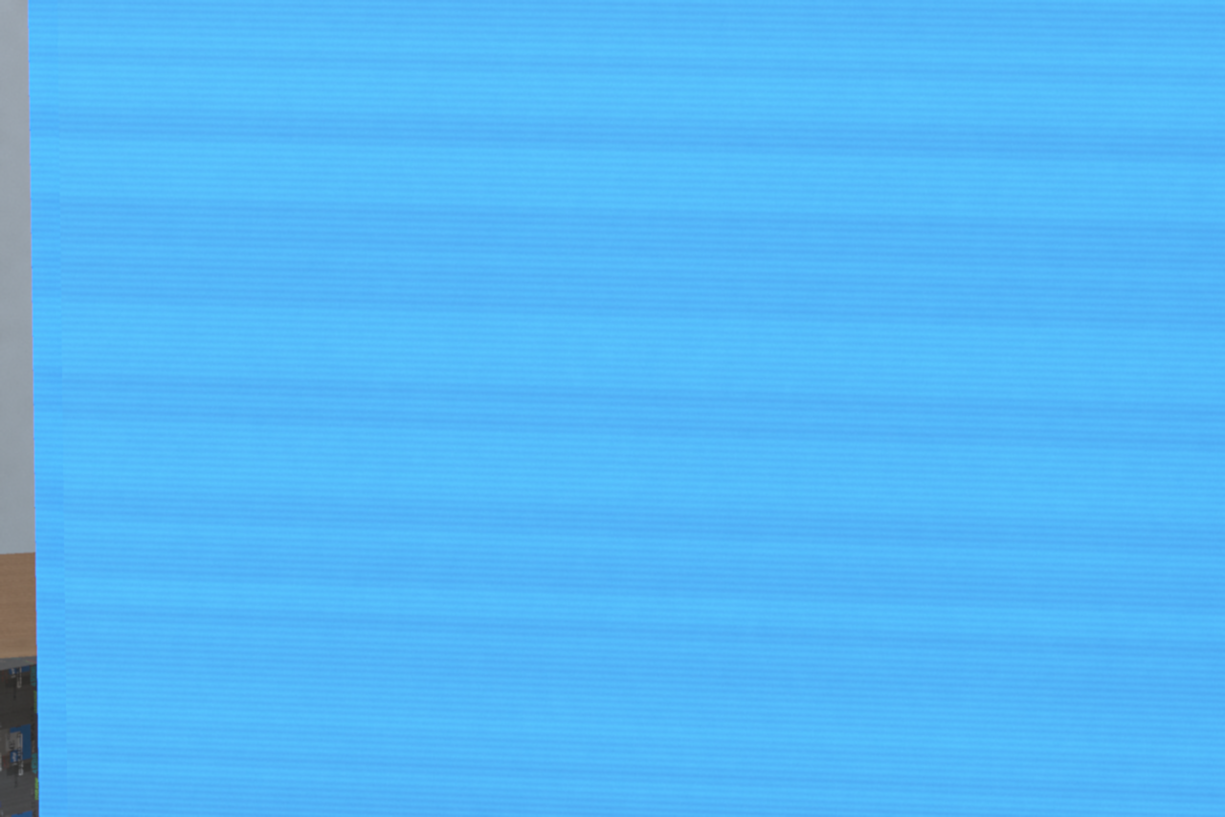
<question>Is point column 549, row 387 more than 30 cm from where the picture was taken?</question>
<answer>no</answer>
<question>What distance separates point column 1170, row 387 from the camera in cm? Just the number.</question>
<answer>19.9</answer>
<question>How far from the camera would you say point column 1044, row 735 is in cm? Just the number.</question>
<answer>20.4</answer>
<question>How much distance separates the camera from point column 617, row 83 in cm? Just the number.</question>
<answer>19.9</answer>
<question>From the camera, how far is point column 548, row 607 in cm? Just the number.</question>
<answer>20.5</answer>
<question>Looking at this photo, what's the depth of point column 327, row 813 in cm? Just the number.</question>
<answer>20.9</answer>
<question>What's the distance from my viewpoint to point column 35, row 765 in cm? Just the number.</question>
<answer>192.9</answer>
